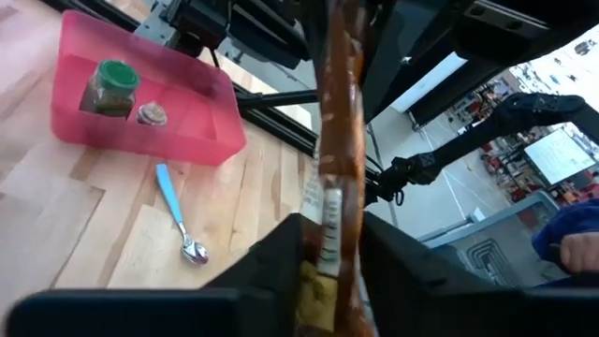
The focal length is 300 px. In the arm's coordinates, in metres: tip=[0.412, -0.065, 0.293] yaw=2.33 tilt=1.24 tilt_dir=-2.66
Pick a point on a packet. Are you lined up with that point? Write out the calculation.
Packet: at (338, 140)
Where the gripper would land, going straight down: below the image
Error right in the image: about -0.023 m
Error up in the image: about 0.002 m
Image right, in the arm's axes = (cos(yaw), sin(yaw)) = (cos(2.33), sin(2.33)) = (-0.688, 0.725)
Image up, in the arm's axes = (-sin(yaw), cos(yaw)) = (-0.725, -0.688)
Move = error right * image right + error up * image up = -0.023 * (-0.688, 0.725) + 0.002 * (-0.725, -0.688) = (0.014, -0.018) m
Goal = tip + move = (0.412, -0.065) + (0.014, -0.018) = (0.426, -0.083) m
Distance to move = sqrt(0.014^2 + (-0.018)^2) = 0.023 m
Lined up (within 0.02 m)? 0.023 >= 0.02, so no
